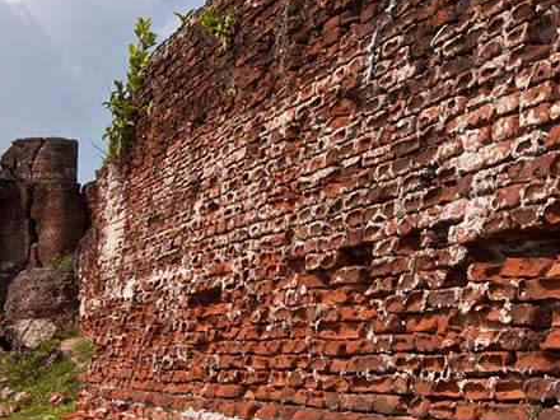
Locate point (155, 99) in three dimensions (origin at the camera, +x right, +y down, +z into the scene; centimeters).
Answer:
(-106, -94, 737)

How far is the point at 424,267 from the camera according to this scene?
3.57 m

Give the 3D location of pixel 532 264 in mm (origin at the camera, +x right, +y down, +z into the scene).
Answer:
(955, 203, 3064)

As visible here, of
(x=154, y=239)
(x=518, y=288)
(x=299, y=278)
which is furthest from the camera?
(x=154, y=239)

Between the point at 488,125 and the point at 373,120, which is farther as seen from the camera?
the point at 373,120

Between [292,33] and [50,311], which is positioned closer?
[292,33]

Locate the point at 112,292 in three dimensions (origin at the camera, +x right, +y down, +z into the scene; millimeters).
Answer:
(-1532, 763, 7728)

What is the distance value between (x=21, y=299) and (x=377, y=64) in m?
27.5

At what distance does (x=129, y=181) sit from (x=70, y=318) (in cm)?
2248

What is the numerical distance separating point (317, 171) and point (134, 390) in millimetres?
2989

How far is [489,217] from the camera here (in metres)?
3.22

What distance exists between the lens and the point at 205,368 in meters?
5.49

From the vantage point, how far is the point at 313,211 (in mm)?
4524

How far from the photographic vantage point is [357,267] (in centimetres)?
406

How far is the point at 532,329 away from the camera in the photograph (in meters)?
2.98

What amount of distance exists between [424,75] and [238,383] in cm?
229

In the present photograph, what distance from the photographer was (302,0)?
5.07 metres

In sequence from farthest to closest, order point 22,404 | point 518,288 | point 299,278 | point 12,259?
point 12,259, point 22,404, point 299,278, point 518,288

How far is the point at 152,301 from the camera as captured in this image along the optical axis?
6.64 metres

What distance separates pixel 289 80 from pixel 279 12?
0.55m

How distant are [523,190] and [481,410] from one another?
2.86 ft

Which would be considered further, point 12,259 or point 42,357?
point 12,259

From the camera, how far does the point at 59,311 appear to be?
2927 centimetres
